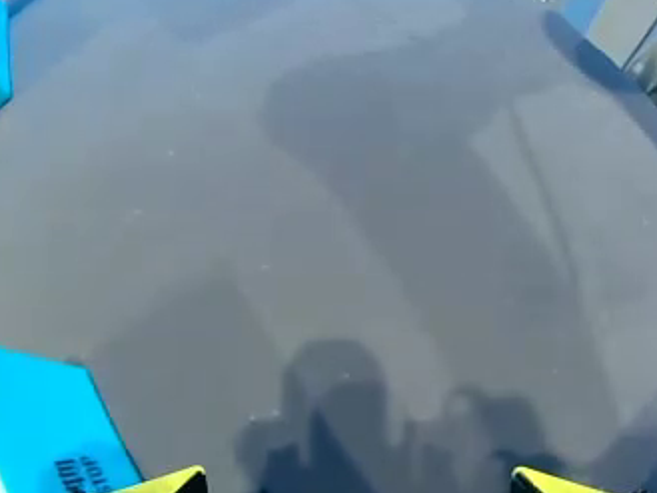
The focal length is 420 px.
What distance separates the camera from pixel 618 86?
0.381 m

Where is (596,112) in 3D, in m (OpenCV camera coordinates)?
(0.273, -0.153, 0.365)

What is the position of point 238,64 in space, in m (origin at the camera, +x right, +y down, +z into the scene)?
(-0.093, -0.188, 0.400)

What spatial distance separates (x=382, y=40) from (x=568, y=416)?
0.390m

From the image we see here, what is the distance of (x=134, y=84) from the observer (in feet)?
1.323

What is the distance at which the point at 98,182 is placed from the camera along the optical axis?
0.357 metres

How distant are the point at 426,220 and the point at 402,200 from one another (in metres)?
0.025

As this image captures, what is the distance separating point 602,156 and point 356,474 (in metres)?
0.361

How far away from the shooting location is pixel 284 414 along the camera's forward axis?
10.79 inches

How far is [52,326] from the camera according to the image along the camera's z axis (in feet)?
1.008

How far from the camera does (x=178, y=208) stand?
0.339 meters

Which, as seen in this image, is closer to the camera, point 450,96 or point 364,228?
point 364,228

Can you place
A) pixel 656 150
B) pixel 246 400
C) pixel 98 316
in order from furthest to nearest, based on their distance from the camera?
pixel 656 150 → pixel 98 316 → pixel 246 400

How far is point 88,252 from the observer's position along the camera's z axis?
33.0cm

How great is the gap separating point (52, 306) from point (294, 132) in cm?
26.1

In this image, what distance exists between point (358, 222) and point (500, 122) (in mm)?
170

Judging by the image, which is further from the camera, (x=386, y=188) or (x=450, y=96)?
(x=450, y=96)

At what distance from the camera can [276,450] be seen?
265mm

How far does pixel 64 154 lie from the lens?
1.232 feet

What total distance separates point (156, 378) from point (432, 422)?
0.204m

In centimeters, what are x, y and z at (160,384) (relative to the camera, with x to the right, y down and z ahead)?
(-12.7, 9.8, 28.5)

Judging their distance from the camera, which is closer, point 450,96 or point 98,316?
point 98,316

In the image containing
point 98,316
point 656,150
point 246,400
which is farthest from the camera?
point 656,150
